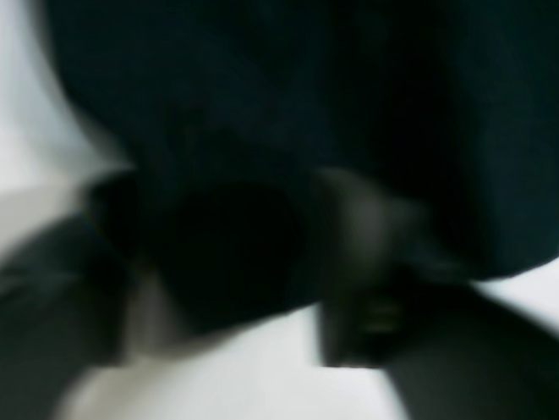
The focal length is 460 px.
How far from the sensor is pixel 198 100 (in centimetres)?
11.4

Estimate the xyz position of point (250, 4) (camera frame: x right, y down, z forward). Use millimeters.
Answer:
(-8, -52, 118)

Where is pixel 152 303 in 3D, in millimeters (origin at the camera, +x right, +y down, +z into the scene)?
(-32, 23, 111)

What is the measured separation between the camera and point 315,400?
12.9cm

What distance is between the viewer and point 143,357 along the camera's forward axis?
0.380ft

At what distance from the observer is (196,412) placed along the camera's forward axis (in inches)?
4.75

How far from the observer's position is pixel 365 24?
12.8 centimetres

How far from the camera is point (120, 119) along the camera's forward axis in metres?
0.11

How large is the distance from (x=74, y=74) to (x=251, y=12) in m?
0.05

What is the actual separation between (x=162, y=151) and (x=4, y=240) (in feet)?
0.15

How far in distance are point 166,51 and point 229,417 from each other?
0.318 ft

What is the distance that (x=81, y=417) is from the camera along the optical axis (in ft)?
0.37

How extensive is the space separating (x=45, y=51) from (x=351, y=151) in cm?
8.3

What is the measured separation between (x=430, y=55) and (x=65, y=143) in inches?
3.92

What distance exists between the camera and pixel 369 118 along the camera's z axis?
0.13m

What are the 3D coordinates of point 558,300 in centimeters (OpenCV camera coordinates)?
(8.4, 2.8, 14.6)

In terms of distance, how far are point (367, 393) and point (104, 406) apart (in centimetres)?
7.3

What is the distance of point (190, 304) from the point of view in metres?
0.11
